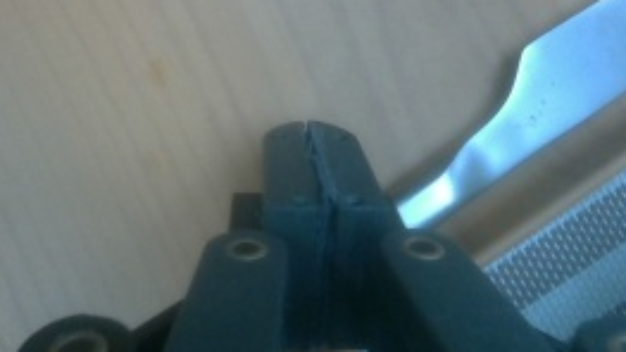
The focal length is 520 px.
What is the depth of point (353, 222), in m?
0.074
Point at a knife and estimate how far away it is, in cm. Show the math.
Pixel: (608, 48)
Opposite edges: (552, 29), (603, 103)
Size in pixels = sqrt((603 - 552)^2 + (103 - 29)^2) = 90 px
Real size: about 2.1 cm
Distance = focal length * real size / size in pixels = 520 * 2.1 / 90 = 12.1 cm
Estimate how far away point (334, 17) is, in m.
0.119
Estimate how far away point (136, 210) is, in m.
0.113
